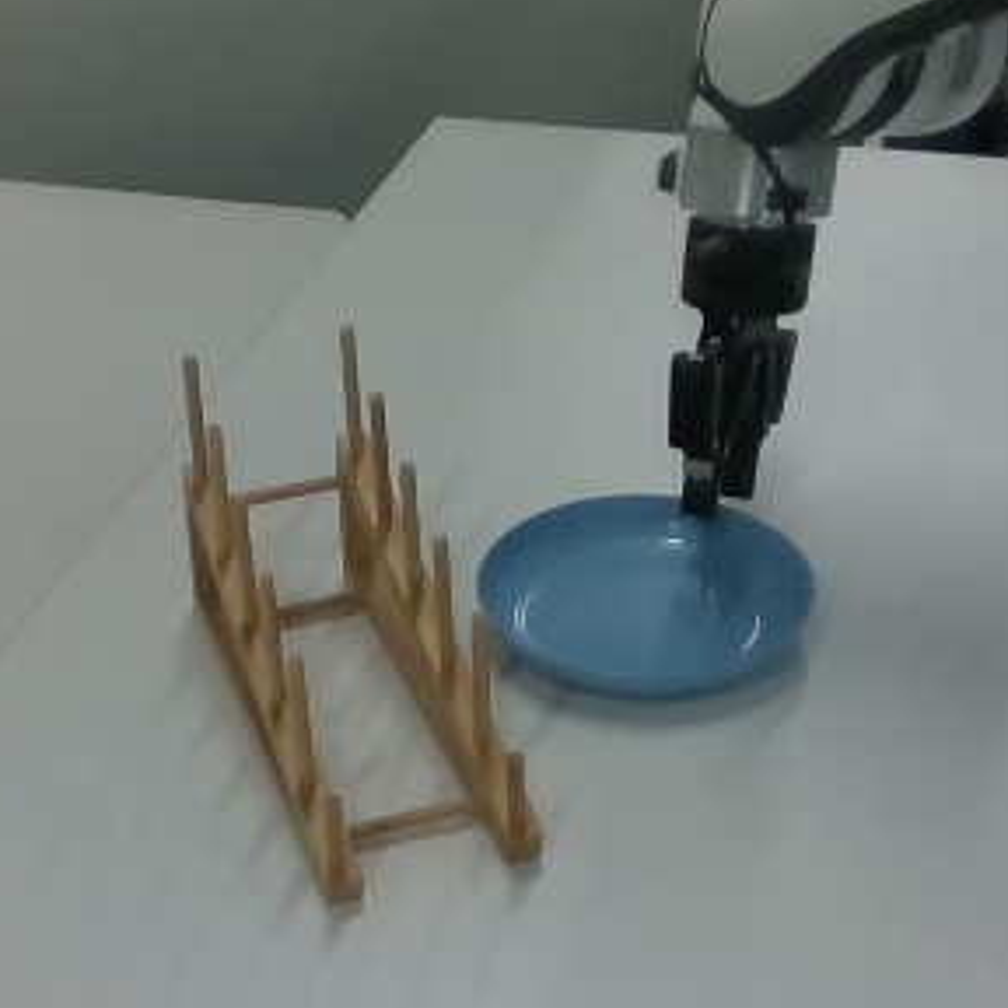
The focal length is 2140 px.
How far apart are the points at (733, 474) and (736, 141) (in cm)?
22.0
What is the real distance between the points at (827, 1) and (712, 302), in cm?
22.8
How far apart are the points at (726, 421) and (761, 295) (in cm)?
7.7
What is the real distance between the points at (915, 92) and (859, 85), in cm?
5.6
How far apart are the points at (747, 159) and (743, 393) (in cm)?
13.7
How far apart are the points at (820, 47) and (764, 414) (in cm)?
29.9
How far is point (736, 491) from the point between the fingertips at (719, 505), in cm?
2.7
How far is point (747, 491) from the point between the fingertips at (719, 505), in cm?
2.8
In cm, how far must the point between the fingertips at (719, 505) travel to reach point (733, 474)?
3.1
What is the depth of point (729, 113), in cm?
111.9
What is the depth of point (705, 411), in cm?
124.8
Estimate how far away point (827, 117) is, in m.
1.094
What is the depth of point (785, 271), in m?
1.242
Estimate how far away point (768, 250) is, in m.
1.235
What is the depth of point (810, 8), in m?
1.063
